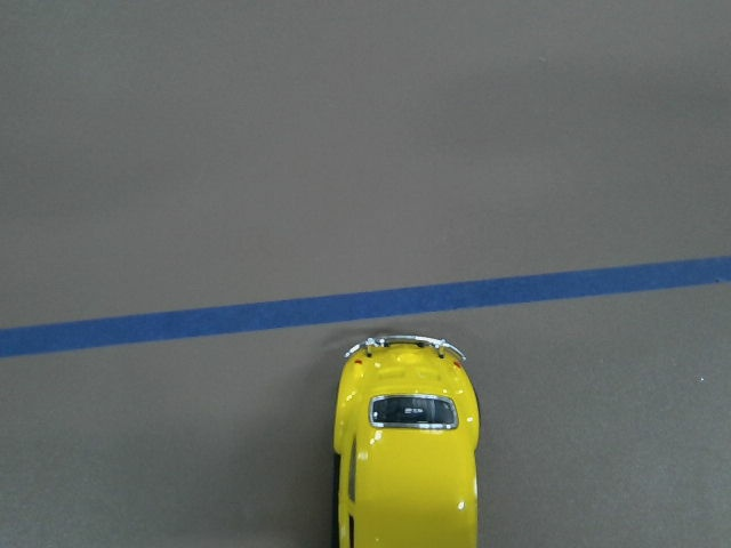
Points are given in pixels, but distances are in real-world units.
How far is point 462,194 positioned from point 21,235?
0.17 m

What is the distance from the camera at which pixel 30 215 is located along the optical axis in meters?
0.20

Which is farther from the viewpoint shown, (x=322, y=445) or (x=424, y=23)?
(x=424, y=23)

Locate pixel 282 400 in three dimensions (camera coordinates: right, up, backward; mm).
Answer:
(-30, -46, -188)

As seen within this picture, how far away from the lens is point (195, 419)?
0.19 metres

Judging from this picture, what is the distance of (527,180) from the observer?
20.8cm

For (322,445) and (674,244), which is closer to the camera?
(322,445)

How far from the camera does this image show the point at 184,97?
208 mm

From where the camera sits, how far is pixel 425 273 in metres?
0.20

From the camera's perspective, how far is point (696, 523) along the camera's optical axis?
186 mm

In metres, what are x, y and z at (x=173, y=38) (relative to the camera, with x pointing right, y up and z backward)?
(-0.078, 0.095, -0.212)

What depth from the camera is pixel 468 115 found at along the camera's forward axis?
211mm

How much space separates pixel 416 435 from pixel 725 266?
14.6 centimetres

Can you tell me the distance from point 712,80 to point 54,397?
0.29 metres

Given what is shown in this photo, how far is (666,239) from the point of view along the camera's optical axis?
206 millimetres

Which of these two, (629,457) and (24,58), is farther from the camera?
(24,58)

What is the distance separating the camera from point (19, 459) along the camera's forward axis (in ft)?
0.60

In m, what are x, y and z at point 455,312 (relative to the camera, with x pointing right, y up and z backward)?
(0.033, -0.015, -0.196)

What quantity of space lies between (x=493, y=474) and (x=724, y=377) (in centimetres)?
9.5

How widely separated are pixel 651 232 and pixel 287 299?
144 mm

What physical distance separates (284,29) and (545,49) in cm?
10.8
